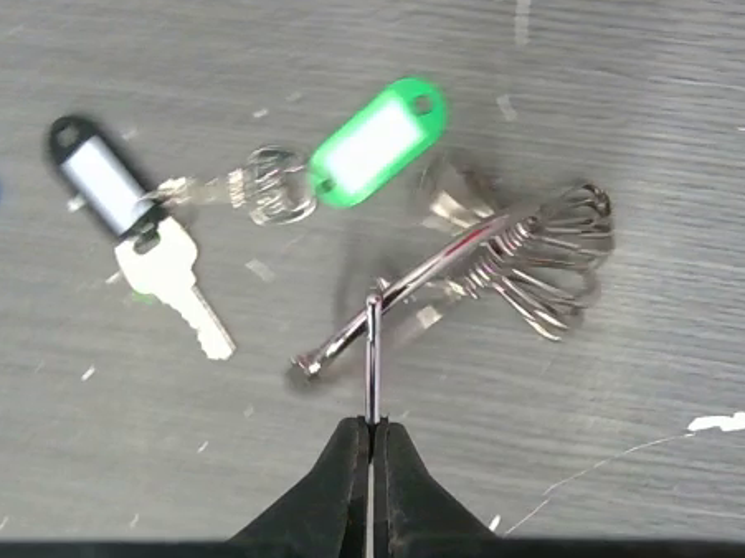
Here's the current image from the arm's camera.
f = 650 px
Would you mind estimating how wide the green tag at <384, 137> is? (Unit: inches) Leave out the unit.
0.9
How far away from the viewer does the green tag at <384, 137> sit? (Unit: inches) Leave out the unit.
8.0
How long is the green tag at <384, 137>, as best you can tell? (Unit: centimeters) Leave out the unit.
4.9
